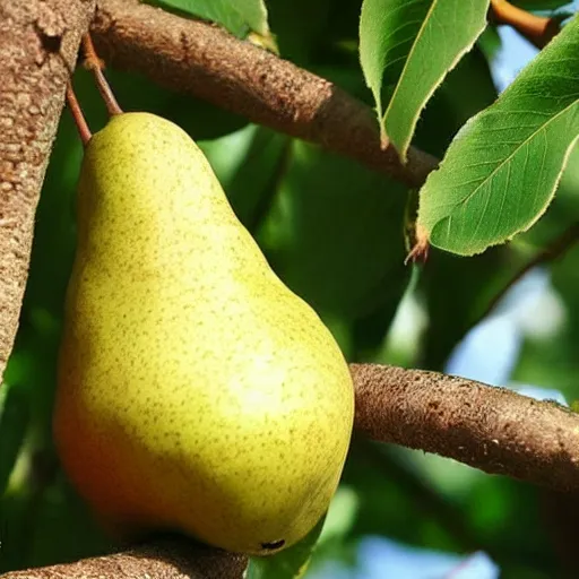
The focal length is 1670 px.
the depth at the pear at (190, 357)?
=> 14.0 inches
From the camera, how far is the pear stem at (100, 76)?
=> 15.4 inches
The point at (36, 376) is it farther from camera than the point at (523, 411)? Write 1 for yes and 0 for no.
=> 1
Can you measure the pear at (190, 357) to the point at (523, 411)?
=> 3.0 inches
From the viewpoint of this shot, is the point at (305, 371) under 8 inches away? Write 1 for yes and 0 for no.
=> 0
